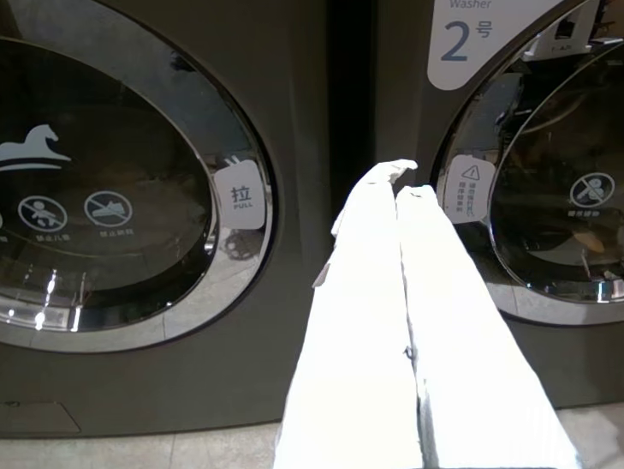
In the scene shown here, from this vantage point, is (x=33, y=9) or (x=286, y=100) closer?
(x=33, y=9)

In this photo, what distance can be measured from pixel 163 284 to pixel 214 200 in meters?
0.19

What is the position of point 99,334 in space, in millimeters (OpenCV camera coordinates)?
(-315, 147, 837)

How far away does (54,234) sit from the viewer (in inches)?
28.00

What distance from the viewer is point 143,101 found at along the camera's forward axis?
0.58 metres

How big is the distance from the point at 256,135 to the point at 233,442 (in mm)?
699

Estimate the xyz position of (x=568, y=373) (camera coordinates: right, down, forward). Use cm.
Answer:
(45.4, 24.7, 97.7)

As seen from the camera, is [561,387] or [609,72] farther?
[561,387]

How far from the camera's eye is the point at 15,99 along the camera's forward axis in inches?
22.89

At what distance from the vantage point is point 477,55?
0.54 m

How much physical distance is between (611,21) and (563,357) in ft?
2.00

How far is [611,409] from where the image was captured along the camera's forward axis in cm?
107.3

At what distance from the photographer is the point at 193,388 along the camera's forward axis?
993 millimetres

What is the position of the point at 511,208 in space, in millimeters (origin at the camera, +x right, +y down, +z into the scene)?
(249, -33, 697)

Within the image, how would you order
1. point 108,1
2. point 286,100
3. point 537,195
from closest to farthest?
point 108,1 < point 286,100 < point 537,195

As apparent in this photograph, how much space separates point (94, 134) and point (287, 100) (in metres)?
0.21

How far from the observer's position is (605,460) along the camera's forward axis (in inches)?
39.41

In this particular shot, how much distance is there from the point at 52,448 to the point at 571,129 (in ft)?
3.55

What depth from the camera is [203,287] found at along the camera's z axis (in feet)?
2.59

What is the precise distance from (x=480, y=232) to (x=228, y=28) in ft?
1.30

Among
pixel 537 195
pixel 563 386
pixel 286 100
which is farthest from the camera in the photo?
pixel 563 386

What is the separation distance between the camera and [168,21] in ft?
1.69

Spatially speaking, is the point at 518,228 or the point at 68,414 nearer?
the point at 518,228
